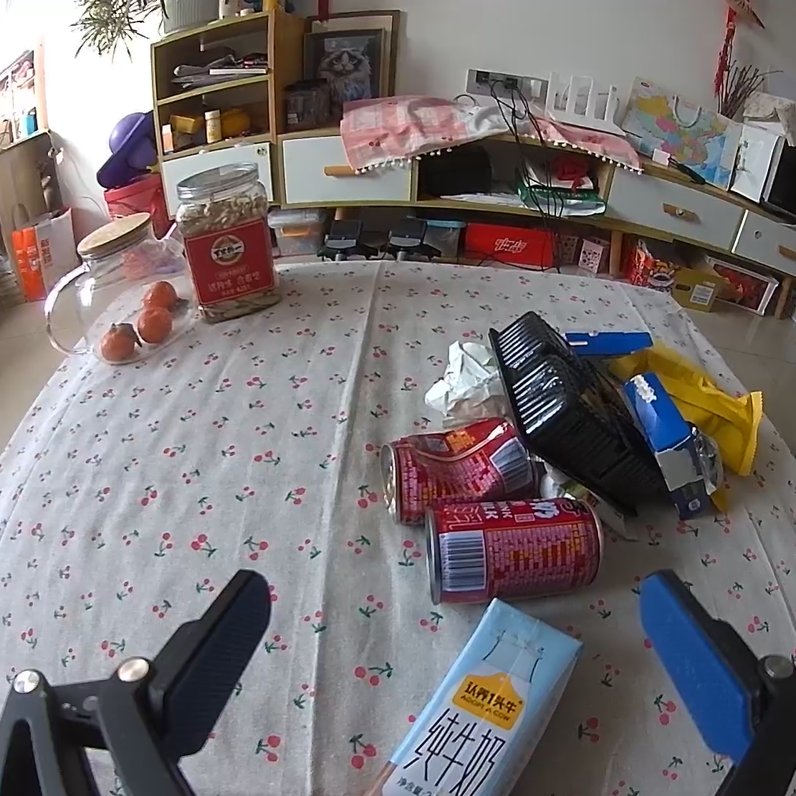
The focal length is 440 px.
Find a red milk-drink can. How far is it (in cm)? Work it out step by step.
Location: (490, 551)
Edges: (512, 501), (517, 597)
Apparent span = sqrt((517 - 512)^2 + (597 - 501)^2) = 96 px
Actual span ≈ 4.8 cm
Depth = focal length * actual span / apparent span = 440 * 4.8 / 96 = 22.0 cm
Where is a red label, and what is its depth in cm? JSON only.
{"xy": [231, 263], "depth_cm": 35.7}
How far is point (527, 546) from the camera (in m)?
0.20
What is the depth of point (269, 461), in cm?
28.0
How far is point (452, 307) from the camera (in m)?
0.43
